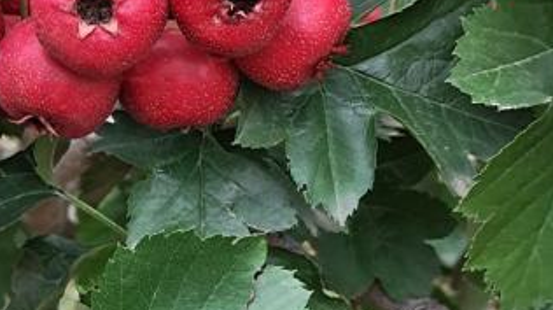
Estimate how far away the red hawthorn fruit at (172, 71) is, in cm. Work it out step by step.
Endpoints: (141, 62), (222, 120)
Actual size ~ 1.9 cm
Apparent size = sqrt((222 - 141)**2 + (120 - 62)**2) = 100 px
Focal length ~ 1210 px
Distance = focal length * actual size / apparent size = 1210 * 1.9 / 100 = 23.0 cm
